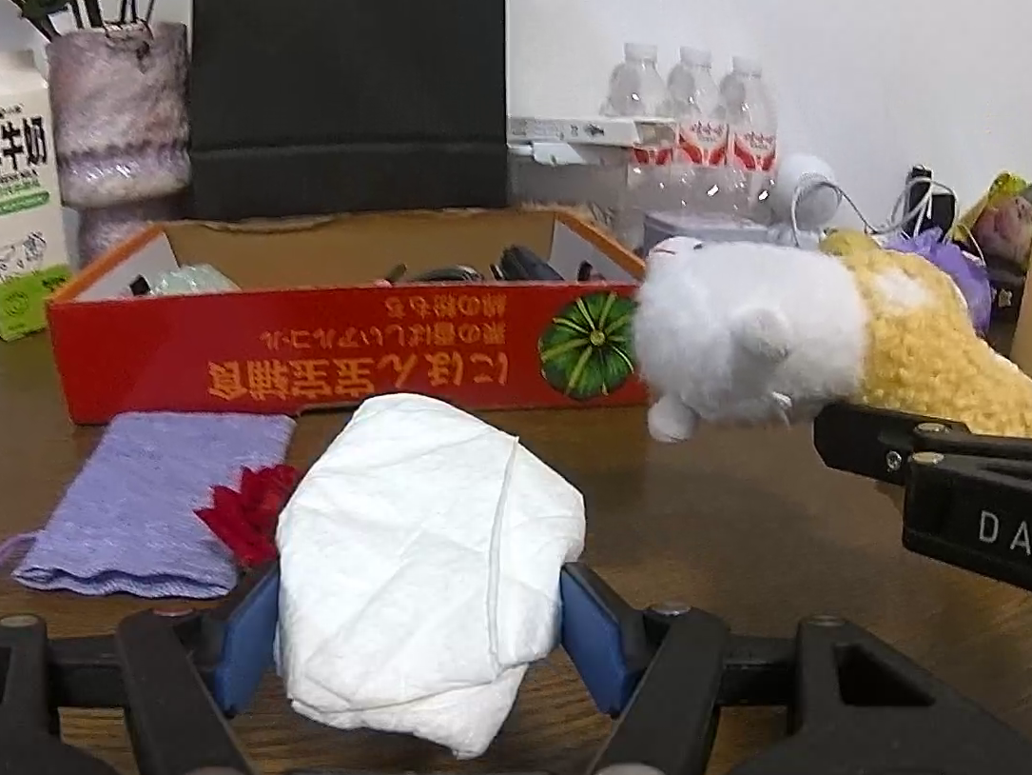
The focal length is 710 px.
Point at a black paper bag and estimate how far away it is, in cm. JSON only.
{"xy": [346, 63], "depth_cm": 51.5}
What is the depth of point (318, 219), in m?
0.551
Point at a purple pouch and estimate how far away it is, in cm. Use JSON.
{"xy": [154, 501], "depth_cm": 28.7}
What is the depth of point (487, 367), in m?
0.366
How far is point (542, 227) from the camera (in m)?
0.563
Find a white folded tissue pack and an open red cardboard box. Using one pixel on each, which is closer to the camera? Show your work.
White folded tissue pack: at (430, 560), depth ~ 15.1 cm
Open red cardboard box: at (332, 358), depth ~ 35.8 cm
Depths: 15.1 < 35.8
Closer to the camera: white folded tissue pack
